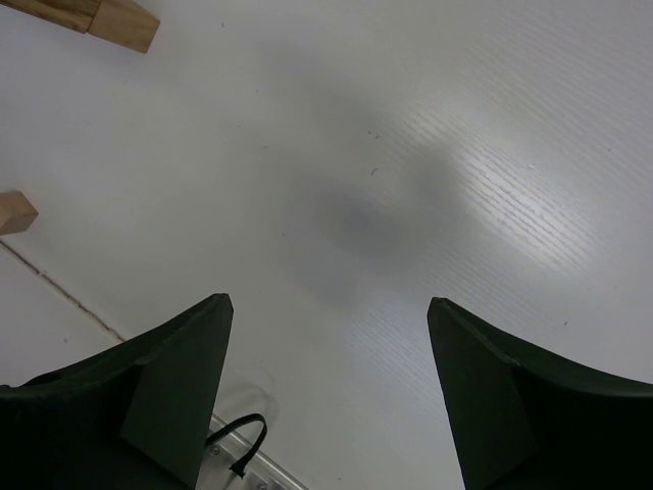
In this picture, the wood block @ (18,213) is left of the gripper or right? left
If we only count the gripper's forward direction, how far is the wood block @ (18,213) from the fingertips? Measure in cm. 19.8 centimetres
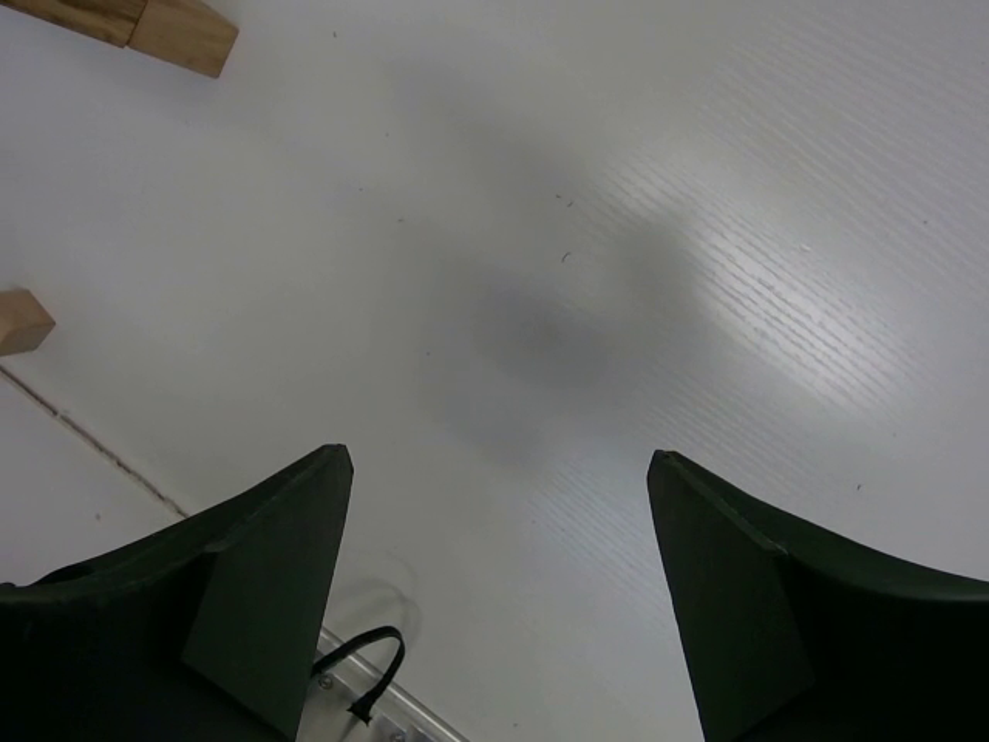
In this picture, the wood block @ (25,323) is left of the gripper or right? left
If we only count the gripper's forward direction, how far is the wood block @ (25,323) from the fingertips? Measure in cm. 19.6 centimetres
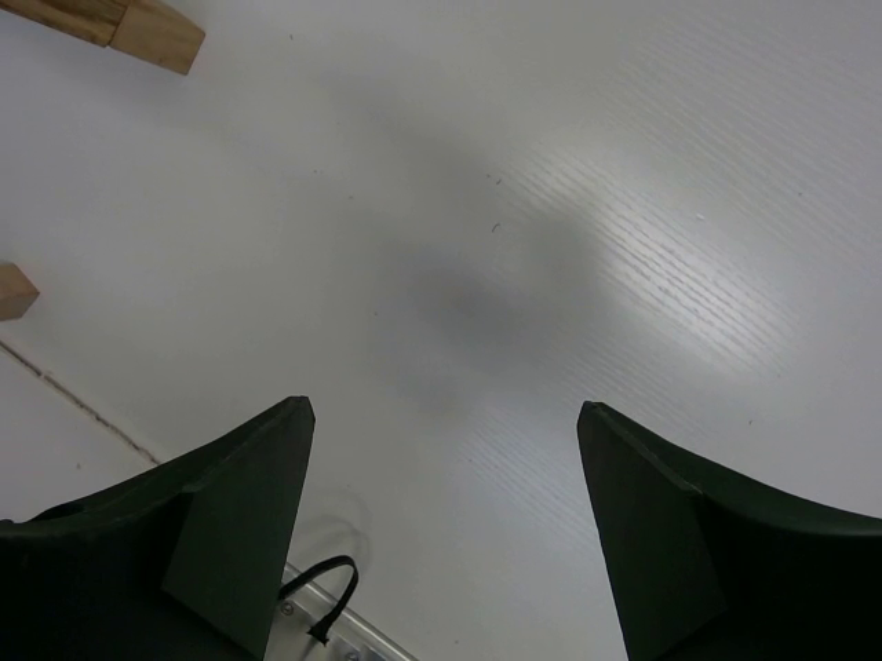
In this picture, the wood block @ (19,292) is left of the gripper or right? left
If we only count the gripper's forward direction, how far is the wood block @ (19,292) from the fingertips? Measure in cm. 19.6 centimetres
